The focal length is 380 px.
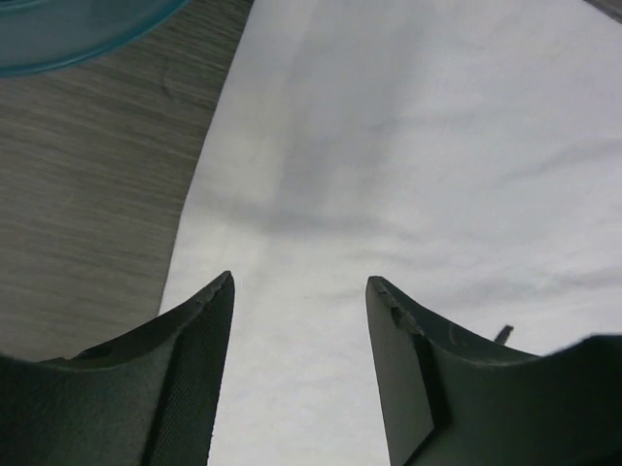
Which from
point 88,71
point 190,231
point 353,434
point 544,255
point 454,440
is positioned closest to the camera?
point 454,440

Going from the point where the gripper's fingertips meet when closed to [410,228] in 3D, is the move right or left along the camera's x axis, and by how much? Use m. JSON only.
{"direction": "right", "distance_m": 0.055}

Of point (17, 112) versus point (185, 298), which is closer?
point (17, 112)

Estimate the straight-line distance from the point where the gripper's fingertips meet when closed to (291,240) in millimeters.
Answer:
47

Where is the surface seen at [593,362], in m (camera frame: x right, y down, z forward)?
(0.029, 0.013, 0.039)

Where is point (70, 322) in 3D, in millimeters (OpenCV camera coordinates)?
(-127, 46, 199)

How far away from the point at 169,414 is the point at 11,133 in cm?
15.0

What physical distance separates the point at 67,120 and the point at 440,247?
0.187m

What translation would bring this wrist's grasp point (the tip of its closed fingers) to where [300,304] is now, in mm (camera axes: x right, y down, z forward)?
(-3, 20, 61)

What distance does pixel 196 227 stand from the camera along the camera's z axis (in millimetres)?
184

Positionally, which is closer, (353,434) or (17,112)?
(17,112)

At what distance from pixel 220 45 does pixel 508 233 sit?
0.173 meters

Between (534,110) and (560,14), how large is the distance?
40mm

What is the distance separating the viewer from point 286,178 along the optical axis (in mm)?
180

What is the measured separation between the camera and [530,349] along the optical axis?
24.8 centimetres

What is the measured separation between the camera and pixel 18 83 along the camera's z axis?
151mm

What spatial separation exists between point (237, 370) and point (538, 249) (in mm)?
187

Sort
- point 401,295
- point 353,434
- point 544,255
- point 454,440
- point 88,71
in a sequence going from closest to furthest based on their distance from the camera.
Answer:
1. point 454,440
2. point 401,295
3. point 88,71
4. point 544,255
5. point 353,434

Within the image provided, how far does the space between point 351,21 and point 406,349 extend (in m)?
0.132

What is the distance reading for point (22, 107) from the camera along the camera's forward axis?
0.154 metres

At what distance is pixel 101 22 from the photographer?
14.2 cm

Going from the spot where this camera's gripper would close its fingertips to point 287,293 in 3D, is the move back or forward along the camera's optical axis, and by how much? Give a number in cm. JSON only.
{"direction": "forward", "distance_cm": 5.7}

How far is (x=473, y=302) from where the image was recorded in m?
0.225

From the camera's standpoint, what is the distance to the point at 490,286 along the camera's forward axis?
22.1cm

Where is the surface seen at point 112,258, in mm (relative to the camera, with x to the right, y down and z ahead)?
(-98, 12, 186)

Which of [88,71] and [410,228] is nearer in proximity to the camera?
[88,71]

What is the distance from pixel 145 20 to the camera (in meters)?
0.144
